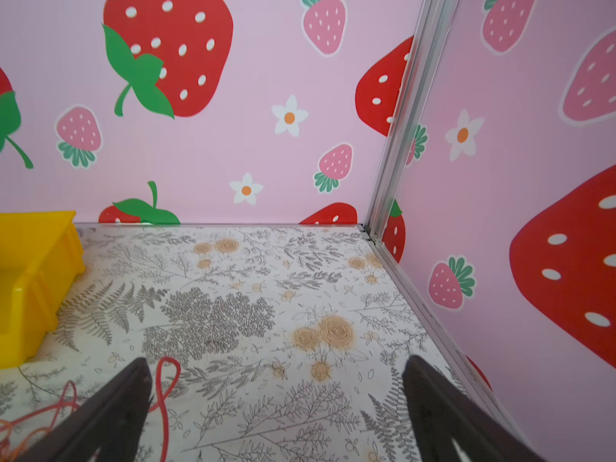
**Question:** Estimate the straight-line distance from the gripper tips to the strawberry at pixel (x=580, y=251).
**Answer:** 30.4 cm.

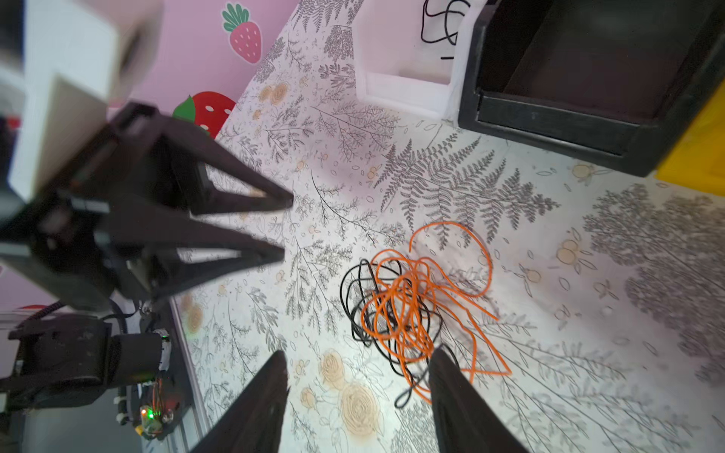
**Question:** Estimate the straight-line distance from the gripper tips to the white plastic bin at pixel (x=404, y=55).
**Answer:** 30.8 cm.

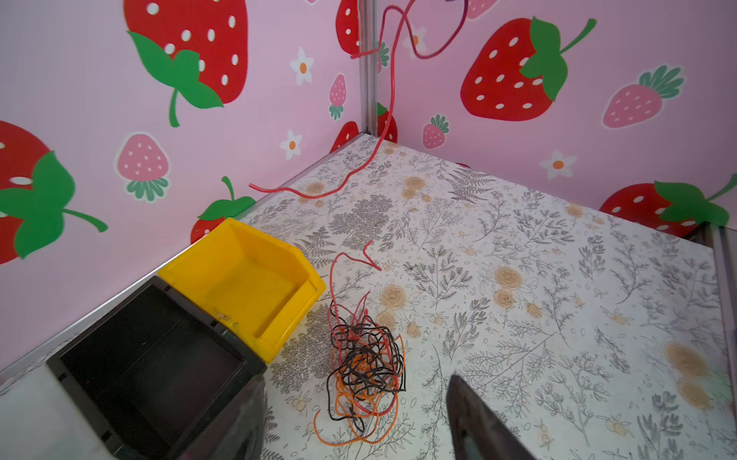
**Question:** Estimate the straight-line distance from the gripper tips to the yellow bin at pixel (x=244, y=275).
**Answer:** 37.4 cm.

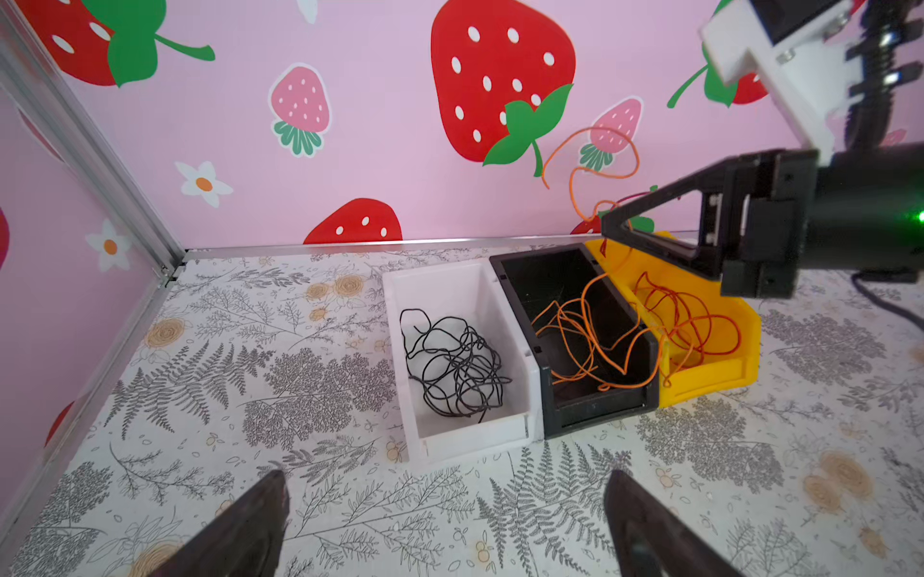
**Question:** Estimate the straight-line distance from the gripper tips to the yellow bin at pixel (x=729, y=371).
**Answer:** 37.7 cm.

